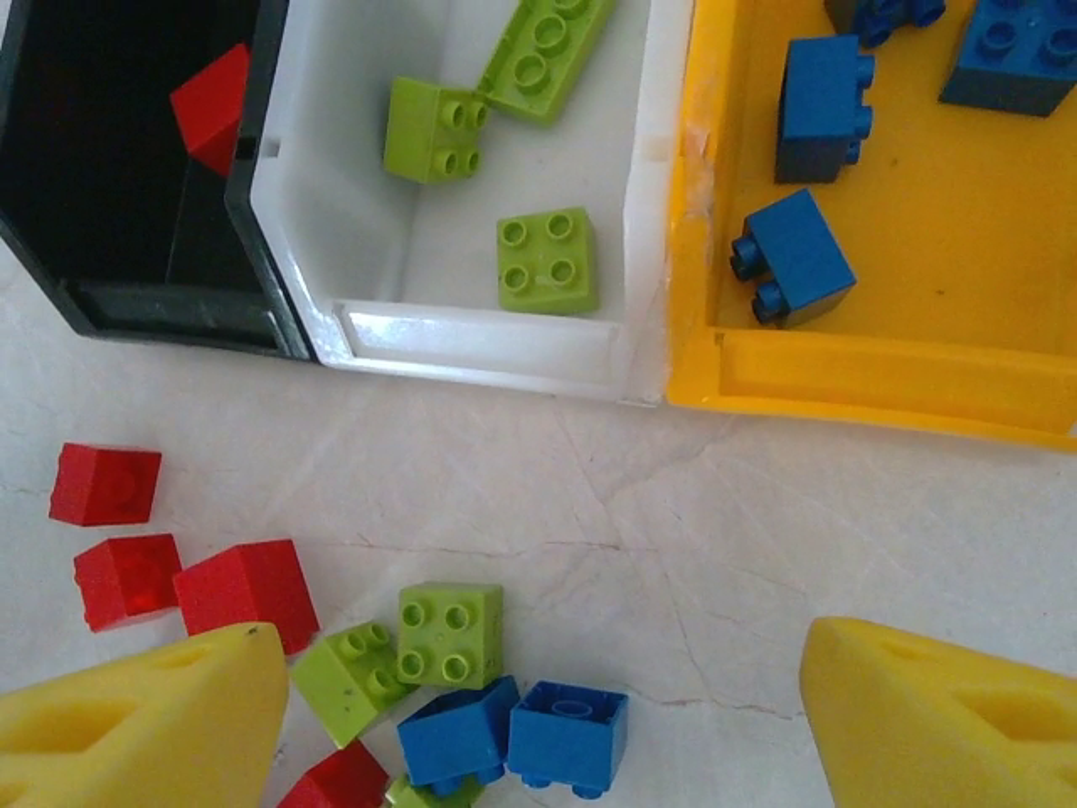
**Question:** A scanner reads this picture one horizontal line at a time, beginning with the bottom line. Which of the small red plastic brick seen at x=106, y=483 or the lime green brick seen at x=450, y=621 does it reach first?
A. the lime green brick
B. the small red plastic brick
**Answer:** A

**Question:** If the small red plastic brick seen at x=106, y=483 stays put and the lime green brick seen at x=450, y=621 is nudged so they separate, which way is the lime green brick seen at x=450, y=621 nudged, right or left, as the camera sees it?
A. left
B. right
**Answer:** B

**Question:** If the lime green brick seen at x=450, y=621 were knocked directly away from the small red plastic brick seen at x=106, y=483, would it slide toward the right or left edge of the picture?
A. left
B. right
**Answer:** B

